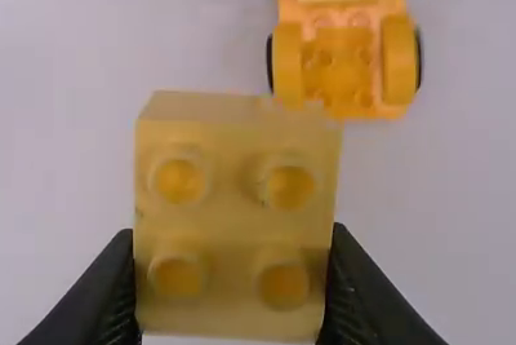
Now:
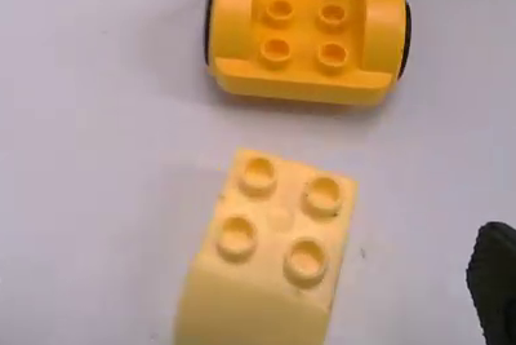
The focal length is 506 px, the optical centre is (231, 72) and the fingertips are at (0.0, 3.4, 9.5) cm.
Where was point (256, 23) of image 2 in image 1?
[307, 70]
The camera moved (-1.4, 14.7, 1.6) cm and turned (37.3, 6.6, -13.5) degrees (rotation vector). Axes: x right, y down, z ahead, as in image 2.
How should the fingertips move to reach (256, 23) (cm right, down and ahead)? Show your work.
In image 1: (307, 70)
Lens distortion: small
With the camera's turn undone = (307, 70) rotated by (-37.3, -6.6, 13.5) degrees = (210, 466)
Disparity in y = 466 - 23 = 443 px
Pixels from centre = 466 - 72 = 394 px
Depth = (focal length * move down - pixels from centre * move ahead) / disparity = (506 * 14.7 - 394 * 1.6) / 443 = (7438.2 - 630.4) / 443 = 6807.8 / 443 = 15.4 cm
Right of the camera = (x - centre x) * depth / focal length = (256 - 231) * 15.4 / 506 = 0.8 cm
Down from the camera = (y - centre y) * depth / focal length = (23 - 72) * 15.4 / 506 = -1.5 cm
Offset = (right, down, depth) - fingertips = (0.8, -1.5, 15.4) - (0.0, 3.4, 9.5) = (0.8, -4.9, 5.9) cm
Would the fingertips close on that exact spot? no
